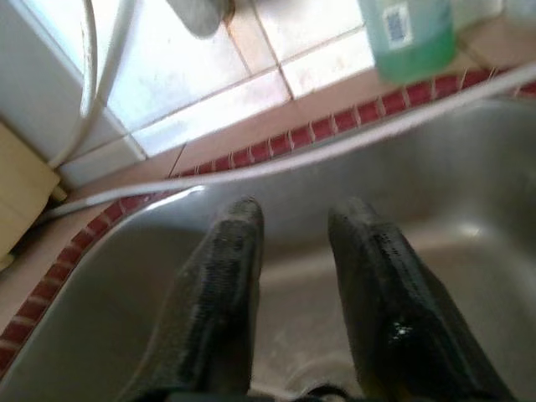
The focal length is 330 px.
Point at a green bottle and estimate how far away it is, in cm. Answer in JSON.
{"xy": [410, 33], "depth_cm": 23.9}
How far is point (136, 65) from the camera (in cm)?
33.4
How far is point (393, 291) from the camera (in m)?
0.060
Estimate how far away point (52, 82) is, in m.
0.349
